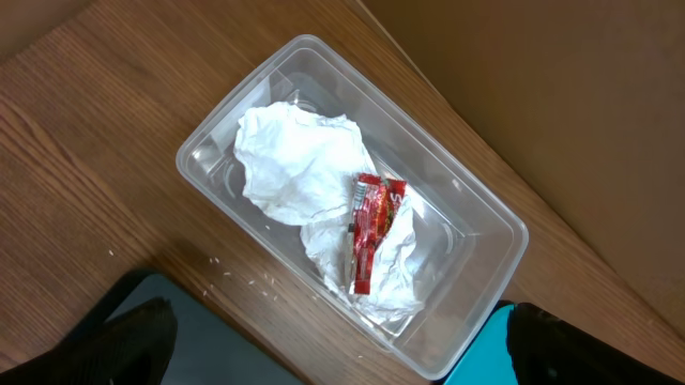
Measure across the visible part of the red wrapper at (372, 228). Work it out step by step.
True span ≈ 13.2 cm
Edge pixels: (362, 293), (381, 178)
Span in the image = √((381 - 362)² + (293 - 178)²) = 117 px
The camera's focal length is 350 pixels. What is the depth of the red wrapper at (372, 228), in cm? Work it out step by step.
Distance = focal length · true span / span in the image = 350 · 13.2 / 117 = 39.5 cm
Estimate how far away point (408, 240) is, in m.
0.415
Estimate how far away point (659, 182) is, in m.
0.354
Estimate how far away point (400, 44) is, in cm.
48.3
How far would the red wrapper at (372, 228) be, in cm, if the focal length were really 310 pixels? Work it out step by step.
Distance = focal length · true span / span in the image = 310 · 13.2 / 117 = 35.0 cm
